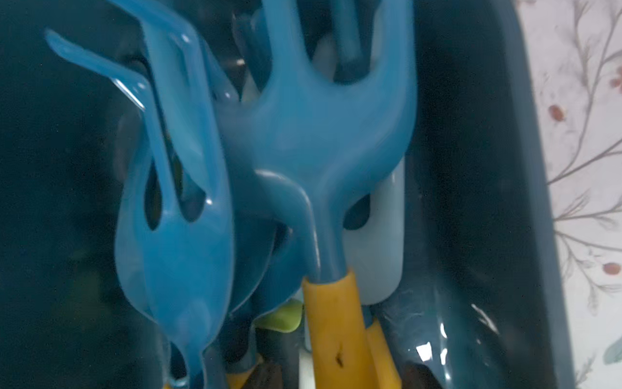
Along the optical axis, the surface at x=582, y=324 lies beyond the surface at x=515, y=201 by 2.1 inches.
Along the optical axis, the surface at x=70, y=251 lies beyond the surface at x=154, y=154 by 0.9 inches.
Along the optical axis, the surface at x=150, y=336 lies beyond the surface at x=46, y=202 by 1.2 inches.
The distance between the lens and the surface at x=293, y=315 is 5.3 inches.
